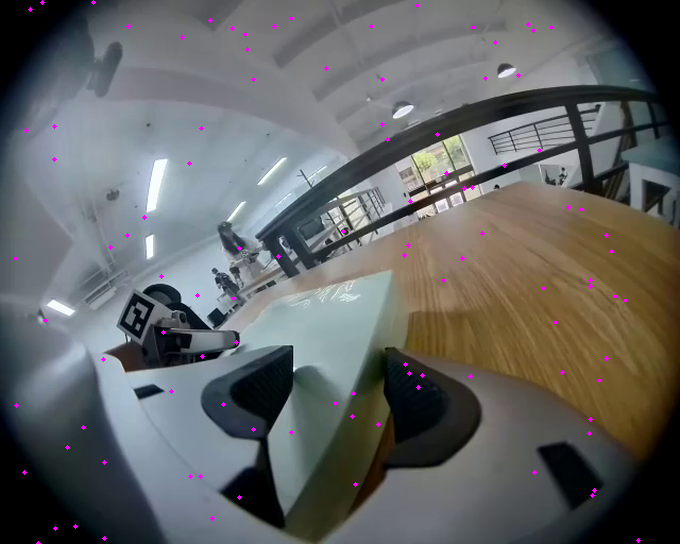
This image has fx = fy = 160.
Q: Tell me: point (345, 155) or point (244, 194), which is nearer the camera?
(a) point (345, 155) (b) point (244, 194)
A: a
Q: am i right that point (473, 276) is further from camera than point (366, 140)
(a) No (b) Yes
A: a
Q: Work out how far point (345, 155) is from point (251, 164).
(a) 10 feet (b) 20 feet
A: a
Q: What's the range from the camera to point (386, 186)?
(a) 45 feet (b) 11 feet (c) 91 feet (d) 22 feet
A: d
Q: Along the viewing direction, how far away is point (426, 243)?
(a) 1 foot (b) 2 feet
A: a
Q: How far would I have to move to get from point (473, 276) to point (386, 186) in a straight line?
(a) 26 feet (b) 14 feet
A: a
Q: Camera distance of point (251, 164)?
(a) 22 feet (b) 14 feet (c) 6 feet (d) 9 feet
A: b
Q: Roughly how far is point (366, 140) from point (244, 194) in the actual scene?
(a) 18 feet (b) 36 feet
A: a
